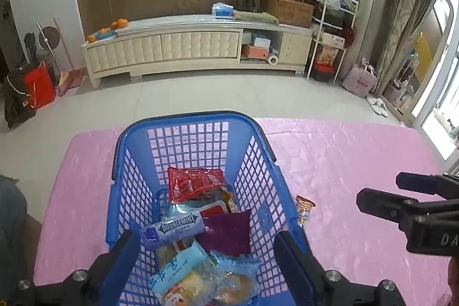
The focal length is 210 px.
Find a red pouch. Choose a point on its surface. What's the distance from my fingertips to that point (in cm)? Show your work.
Where the fingertips would meet: pixel (204, 230), depth: about 13.1 cm
Red pouch: pixel (185, 182), depth: about 30.4 cm
Forward = object depth - fingertip depth = 30.4 - 13.1 = 17.3 cm
Right of the fingertips: about -2.8 cm
Down from the fingertips: about -2.4 cm
Straight-line distance = sqrt(forward^2 + right^2 + down^2) = sqrt(17.3^2 + (-2.8)^2 + (-2.4)^2) = 17.7 cm
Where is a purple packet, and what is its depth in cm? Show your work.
Pixel: (228, 232)
Edges: (203, 233), (249, 233)
Span in the image = 249 - 203 = 46 px
True span: about 5.7 cm
Depth = focal length * true span / span in the image = 210 * 5.7 / 46 = 26.0 cm
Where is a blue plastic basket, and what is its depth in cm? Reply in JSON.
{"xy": [229, 141], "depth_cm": 30.0}
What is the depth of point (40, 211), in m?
0.781
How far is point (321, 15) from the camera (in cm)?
106.2
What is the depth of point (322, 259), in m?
0.271
